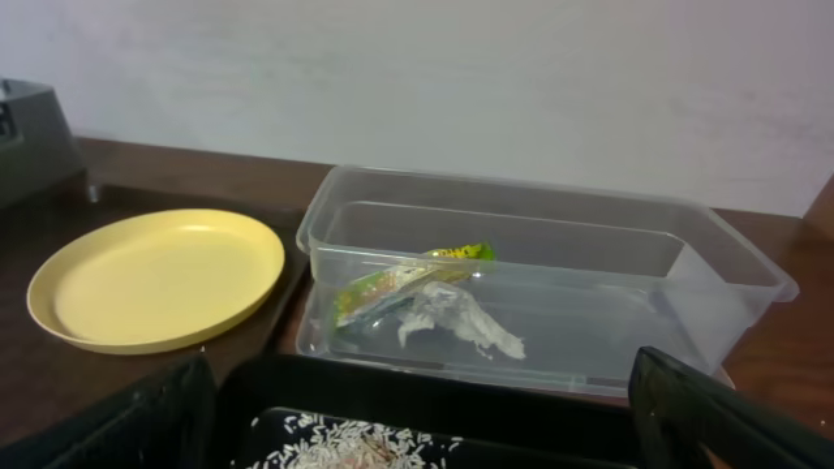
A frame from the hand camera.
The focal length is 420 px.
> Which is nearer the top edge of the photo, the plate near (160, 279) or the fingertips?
the plate near (160, 279)
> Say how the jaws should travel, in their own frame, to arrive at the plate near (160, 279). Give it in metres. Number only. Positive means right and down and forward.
(-0.216, 0.113, 0.235)
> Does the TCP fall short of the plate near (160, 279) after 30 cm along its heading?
no
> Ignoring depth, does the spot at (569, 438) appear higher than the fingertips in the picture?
no
